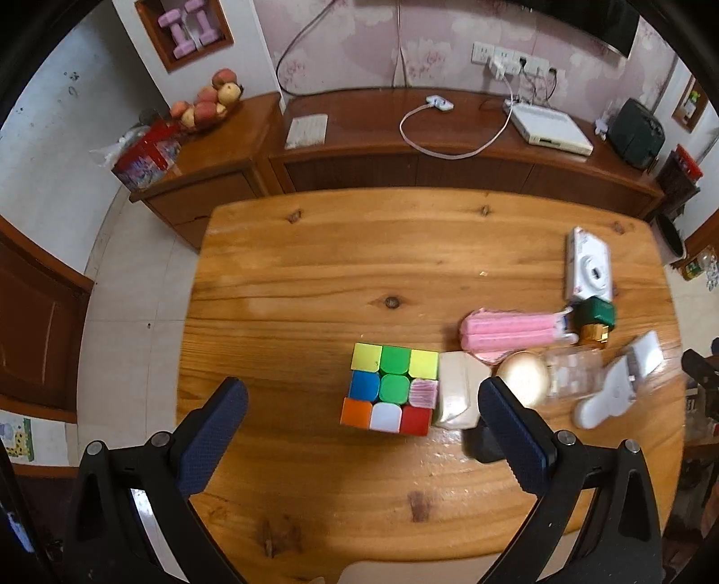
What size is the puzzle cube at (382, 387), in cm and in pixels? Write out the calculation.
Physical span: about 5.3 cm
Edges: (350, 382), (436, 396)
Span in pixels = sqrt((436 - 350)^2 + (396 - 382)^2) = 87 px
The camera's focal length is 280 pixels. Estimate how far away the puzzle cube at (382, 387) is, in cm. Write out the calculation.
Distance from the camera = focal length * physical span / span in pixels = 280 * 5.3 / 87 = 17.1 cm
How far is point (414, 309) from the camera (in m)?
0.232
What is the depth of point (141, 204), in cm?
127.3
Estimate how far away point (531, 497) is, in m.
0.162
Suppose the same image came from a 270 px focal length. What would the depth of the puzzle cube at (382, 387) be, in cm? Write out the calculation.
Distance from the camera = focal length * physical span / span in pixels = 270 * 5.3 / 87 = 16.4 cm
